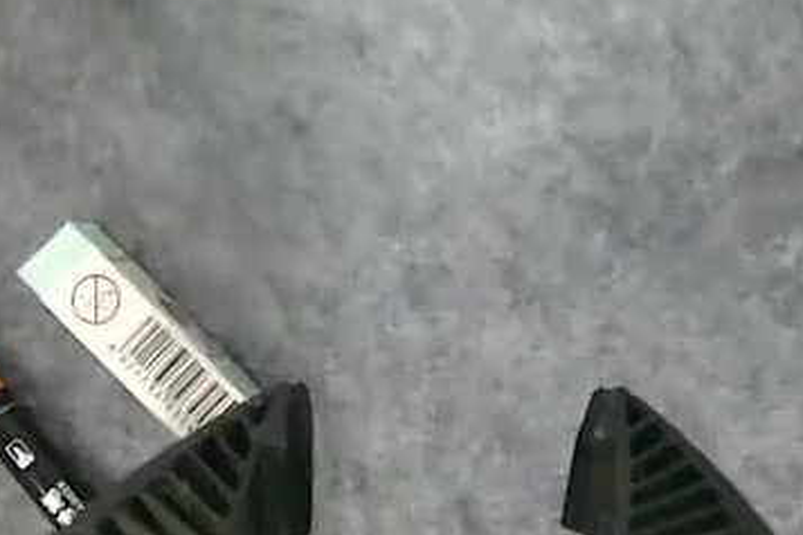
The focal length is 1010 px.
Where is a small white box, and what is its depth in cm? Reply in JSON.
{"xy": [86, 279], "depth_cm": 20.8}
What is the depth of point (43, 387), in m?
0.220
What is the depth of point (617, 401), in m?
0.126
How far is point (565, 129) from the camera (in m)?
0.215
